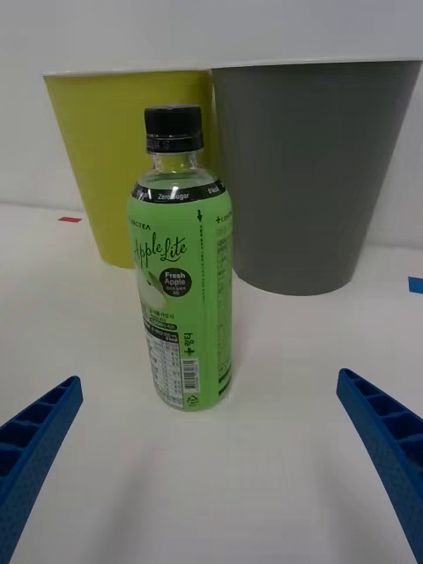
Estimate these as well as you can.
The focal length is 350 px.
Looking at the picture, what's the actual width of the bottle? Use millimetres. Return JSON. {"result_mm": 60}
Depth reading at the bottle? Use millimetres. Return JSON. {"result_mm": 195}
